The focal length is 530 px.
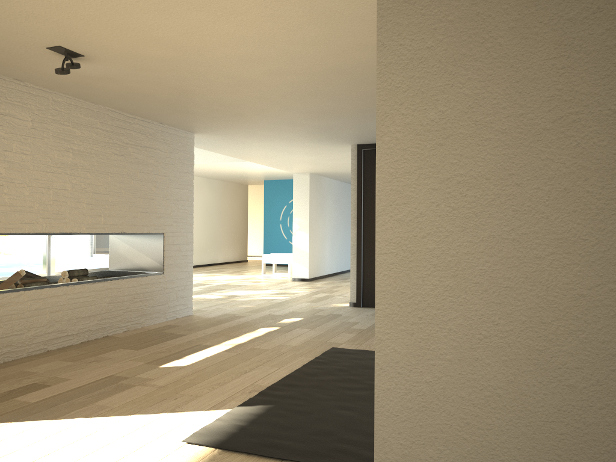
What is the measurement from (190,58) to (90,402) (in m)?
2.03

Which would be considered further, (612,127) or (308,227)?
(308,227)

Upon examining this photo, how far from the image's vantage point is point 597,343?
1139 mm

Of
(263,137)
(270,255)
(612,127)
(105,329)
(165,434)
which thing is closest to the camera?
(612,127)

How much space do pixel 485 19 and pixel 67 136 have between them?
3.69 meters

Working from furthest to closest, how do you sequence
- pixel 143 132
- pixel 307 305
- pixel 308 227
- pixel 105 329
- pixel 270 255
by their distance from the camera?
pixel 270 255, pixel 308 227, pixel 307 305, pixel 143 132, pixel 105 329

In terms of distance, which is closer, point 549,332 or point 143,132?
point 549,332

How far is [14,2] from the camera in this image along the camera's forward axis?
2.44 metres

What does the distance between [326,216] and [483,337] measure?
30.2 feet

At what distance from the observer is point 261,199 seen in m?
18.0

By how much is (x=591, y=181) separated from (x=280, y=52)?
2.29 metres

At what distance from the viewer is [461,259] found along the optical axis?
1.25 metres

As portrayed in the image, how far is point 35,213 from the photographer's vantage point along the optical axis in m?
3.86

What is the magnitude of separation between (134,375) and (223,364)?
586mm

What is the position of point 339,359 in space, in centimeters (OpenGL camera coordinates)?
(22, -95, -375)

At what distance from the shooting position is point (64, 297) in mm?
4118

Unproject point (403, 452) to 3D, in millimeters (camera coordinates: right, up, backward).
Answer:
(230, -550, -1288)

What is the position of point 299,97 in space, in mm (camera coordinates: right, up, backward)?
(-63, 988, -4169)

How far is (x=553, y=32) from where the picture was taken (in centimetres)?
118

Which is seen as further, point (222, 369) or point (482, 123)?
point (222, 369)

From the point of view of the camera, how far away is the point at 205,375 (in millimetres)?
3349

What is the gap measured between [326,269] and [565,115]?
366 inches

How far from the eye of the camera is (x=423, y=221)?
1.28 meters
